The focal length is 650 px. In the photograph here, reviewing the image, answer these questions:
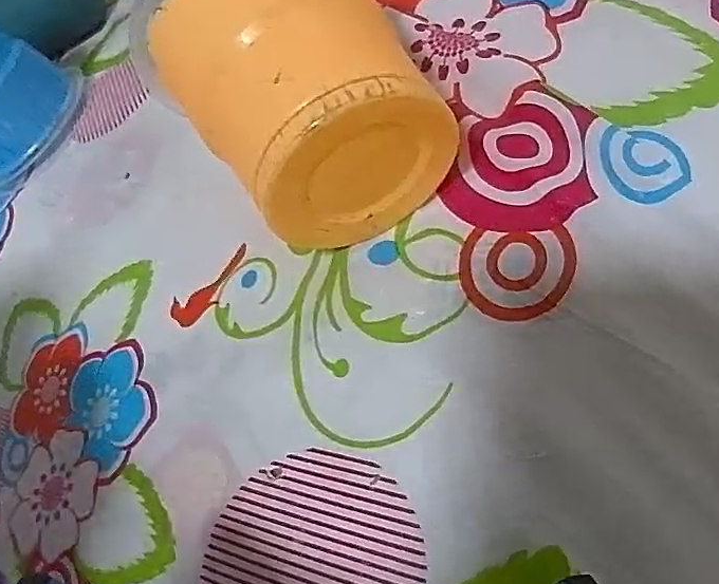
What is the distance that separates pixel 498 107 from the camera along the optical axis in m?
0.187

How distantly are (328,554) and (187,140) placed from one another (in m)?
0.164

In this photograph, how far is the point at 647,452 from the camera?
0.126 metres

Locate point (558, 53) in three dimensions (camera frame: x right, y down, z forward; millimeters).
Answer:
(63, -77, 191)

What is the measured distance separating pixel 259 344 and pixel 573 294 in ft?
0.277

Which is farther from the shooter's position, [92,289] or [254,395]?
[92,289]

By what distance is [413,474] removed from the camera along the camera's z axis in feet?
0.468

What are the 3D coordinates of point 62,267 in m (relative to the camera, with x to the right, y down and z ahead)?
(-0.113, -0.012, 0.233)

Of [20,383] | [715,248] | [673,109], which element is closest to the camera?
[715,248]

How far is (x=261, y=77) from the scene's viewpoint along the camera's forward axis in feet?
0.476

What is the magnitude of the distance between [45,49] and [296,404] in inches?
11.38

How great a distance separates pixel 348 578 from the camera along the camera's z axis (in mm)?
136

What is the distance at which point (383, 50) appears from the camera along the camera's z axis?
0.489 feet

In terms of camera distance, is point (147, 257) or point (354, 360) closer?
point (354, 360)

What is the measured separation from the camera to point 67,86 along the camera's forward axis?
28.1 cm

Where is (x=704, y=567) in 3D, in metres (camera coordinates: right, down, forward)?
(0.071, 0.052, 0.109)

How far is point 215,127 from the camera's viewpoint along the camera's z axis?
160mm

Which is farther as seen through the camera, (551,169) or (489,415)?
(551,169)

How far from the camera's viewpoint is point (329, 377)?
0.164 m

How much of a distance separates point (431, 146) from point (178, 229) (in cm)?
9.6

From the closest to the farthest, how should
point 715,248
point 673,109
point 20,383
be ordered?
point 715,248 < point 673,109 < point 20,383

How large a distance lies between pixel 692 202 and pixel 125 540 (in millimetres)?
176

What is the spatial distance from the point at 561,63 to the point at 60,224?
0.198 metres
